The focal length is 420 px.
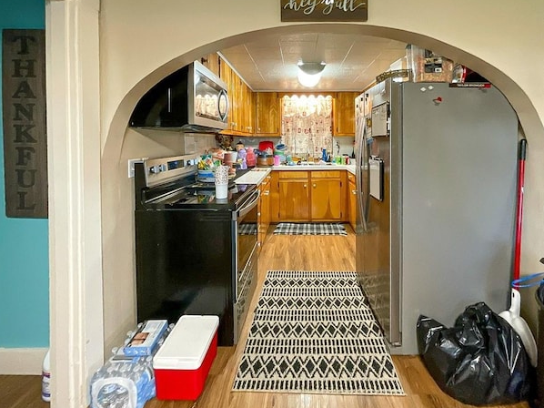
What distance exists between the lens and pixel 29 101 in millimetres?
2079

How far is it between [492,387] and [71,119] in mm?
2181

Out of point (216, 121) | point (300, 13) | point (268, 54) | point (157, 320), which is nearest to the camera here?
point (300, 13)

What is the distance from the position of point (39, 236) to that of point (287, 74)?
3.78 meters

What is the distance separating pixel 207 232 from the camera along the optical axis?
2.49 m

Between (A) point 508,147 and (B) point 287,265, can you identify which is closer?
(A) point 508,147

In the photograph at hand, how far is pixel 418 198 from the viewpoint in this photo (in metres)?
2.32

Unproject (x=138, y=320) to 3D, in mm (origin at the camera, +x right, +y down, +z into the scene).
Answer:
(-806, 701, 2552)

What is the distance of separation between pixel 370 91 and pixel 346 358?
5.59 ft

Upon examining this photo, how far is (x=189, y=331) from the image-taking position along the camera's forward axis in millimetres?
2209

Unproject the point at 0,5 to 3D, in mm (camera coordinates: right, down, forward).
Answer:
(-1339, -976, 2094)

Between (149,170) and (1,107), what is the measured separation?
31.6 inches

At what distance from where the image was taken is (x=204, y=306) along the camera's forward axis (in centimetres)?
251

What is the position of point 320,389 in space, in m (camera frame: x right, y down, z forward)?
(0.24, 0.90, 2.06)

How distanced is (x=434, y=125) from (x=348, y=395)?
1.45 metres

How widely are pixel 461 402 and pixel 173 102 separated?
2145 mm

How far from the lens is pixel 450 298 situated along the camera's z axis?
92.7 inches

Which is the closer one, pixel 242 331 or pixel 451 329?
pixel 451 329

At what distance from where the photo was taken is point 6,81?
82.3 inches

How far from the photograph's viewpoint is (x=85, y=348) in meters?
1.91

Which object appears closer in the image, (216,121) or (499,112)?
(499,112)

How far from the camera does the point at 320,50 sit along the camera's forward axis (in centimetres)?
401

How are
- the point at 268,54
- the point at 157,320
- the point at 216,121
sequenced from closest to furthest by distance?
the point at 157,320
the point at 216,121
the point at 268,54
